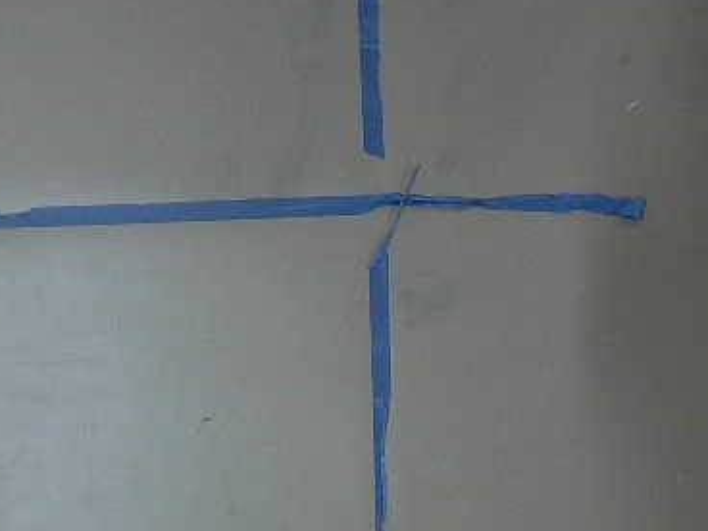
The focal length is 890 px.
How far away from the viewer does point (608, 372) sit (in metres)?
0.466

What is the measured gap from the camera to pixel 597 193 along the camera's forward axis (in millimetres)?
454

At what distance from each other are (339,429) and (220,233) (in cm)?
12.0

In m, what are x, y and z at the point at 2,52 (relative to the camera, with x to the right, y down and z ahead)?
(-0.172, -0.104, 0.447)

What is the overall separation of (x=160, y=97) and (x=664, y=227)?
0.263 meters

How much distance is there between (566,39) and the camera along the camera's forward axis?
1.461ft

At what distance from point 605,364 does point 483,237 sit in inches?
3.69

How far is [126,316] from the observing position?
0.464 meters

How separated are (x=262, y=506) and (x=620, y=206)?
24.5 cm

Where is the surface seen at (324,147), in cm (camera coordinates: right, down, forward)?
(-1.5, -5.9, 45.2)

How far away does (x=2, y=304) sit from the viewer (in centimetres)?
46.3

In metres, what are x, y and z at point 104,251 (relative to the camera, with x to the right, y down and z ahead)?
(-0.127, -0.007, 0.459)

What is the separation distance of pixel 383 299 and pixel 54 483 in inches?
7.96

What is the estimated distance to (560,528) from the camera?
477 millimetres

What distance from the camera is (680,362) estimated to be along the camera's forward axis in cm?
46.5

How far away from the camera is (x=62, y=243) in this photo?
459mm

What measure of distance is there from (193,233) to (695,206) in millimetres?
256

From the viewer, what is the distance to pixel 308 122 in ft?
1.479
